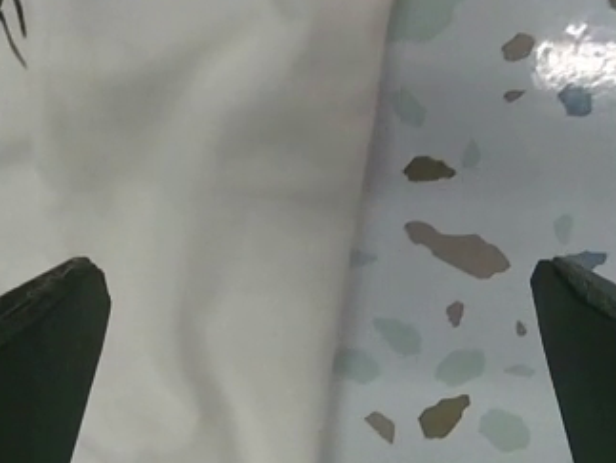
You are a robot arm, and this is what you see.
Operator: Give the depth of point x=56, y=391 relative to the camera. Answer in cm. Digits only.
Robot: 12.5
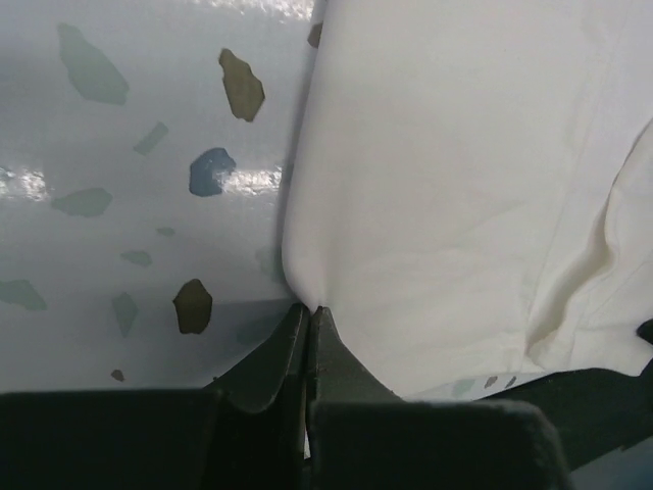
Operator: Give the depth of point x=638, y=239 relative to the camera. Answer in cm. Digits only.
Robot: 22.6
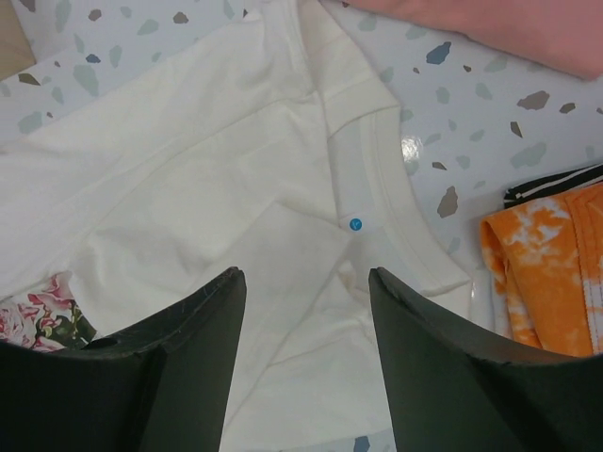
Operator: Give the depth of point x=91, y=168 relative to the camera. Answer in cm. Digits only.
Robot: 27.9
